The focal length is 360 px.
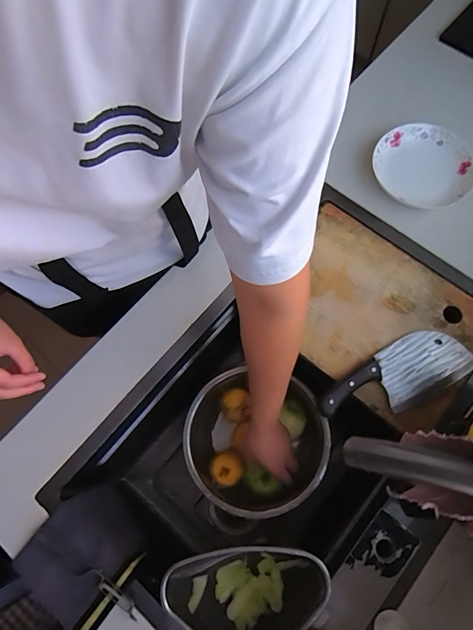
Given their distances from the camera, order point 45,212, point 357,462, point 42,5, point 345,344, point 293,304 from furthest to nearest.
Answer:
point 345,344 → point 293,304 → point 45,212 → point 357,462 → point 42,5

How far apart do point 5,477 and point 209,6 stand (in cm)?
58.7

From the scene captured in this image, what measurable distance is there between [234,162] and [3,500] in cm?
54.1

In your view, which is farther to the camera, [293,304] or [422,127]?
[422,127]

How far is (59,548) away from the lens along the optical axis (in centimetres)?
46.8

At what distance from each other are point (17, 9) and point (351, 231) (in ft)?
1.81

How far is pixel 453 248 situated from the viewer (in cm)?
94.2

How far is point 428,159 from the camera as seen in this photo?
2.181 ft

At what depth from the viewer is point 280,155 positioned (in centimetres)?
23.1

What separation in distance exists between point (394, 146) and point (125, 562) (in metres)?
0.80

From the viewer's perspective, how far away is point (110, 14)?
17.3 centimetres

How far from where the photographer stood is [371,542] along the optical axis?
1.527 feet

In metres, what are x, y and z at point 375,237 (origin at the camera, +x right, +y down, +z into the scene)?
(0.239, -0.131, 0.622)

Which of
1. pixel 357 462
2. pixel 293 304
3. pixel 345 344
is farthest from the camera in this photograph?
pixel 345 344

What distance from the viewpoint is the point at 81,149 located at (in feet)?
0.74

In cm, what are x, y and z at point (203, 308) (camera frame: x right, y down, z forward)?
(-5.9, -0.9, 64.7)

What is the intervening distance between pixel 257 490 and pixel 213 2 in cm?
64.6

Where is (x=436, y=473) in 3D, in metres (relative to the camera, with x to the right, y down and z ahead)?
(0.123, 0.098, 0.215)

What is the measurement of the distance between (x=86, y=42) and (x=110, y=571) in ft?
1.82

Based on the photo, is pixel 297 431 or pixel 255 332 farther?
pixel 297 431

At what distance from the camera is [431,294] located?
1.922 ft

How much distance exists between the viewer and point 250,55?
182 mm

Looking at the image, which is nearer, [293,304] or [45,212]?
[45,212]
